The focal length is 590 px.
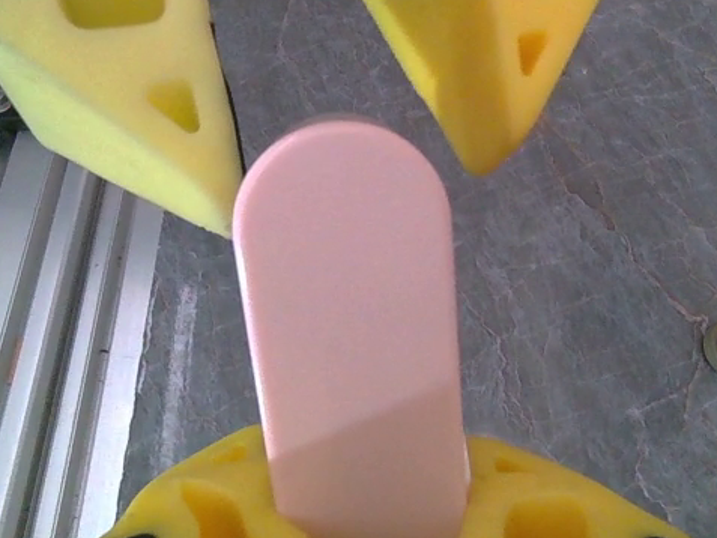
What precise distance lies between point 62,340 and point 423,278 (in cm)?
24.0

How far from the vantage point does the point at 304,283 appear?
6.3 centimetres

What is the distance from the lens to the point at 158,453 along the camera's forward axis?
0.23 m

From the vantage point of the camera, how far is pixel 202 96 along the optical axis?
68 millimetres

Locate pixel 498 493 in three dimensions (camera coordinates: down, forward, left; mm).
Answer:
(28, 73, -17)

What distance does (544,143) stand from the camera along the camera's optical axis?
289mm

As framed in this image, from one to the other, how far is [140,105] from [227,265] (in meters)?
0.21

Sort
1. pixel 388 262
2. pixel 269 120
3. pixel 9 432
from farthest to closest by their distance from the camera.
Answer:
pixel 269 120 > pixel 9 432 > pixel 388 262

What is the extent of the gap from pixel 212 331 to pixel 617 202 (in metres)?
0.20

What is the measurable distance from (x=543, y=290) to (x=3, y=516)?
0.23m

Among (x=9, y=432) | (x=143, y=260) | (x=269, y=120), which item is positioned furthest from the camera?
(x=269, y=120)

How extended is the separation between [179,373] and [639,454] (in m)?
0.19

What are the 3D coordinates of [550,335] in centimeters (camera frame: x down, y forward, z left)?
(2.8, 24.7, -8.2)

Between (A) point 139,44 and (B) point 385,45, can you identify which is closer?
(A) point 139,44

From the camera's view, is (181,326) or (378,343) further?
(181,326)

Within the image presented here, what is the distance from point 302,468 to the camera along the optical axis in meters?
0.07

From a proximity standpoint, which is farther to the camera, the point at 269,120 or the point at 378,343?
the point at 269,120

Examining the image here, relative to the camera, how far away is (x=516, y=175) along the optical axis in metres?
0.28

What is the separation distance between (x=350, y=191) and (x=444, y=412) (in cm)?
2.7

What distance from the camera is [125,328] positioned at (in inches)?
10.16

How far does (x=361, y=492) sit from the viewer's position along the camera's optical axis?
71 mm

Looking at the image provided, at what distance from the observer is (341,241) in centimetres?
6.1

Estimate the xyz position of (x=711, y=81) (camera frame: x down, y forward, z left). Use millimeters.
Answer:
(-101, 301, -192)
